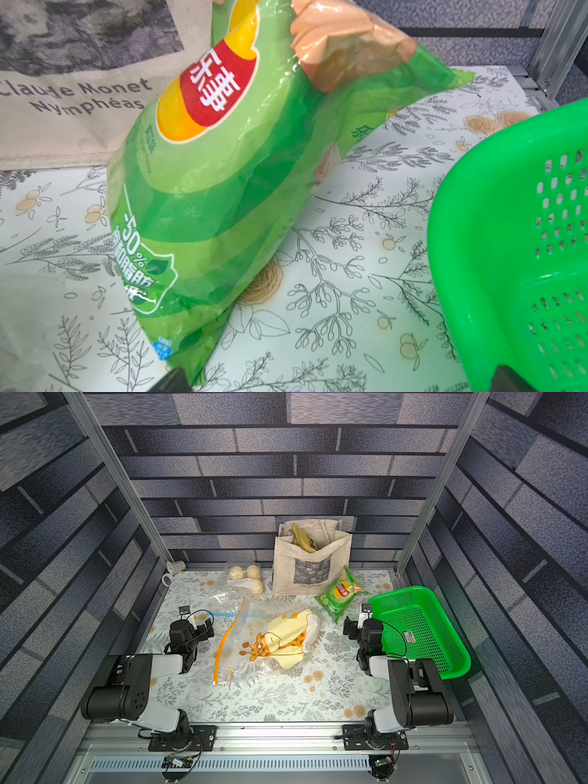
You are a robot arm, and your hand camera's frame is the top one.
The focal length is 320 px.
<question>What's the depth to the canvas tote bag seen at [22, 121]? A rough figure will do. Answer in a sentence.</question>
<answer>The depth is 26cm.</answer>
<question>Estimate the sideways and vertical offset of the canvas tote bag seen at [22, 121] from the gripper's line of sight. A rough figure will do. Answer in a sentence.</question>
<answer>I'd say 25cm left and 3cm up.</answer>
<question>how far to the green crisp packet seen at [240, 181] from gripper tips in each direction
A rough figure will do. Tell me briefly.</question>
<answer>Looks like 4cm left, 3cm up and 7cm forward.</answer>
